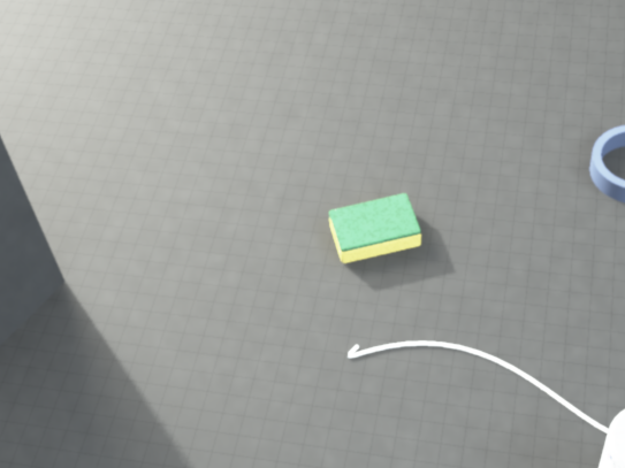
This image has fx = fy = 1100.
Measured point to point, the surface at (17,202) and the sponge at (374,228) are 0.36 m apart.
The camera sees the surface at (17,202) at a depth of 1.07 m.
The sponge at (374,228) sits 1.16 m from the camera.
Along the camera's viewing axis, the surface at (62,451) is 1.05 m out.
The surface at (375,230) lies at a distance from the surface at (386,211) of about 0.03 m.
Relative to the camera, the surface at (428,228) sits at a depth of 1.18 m.
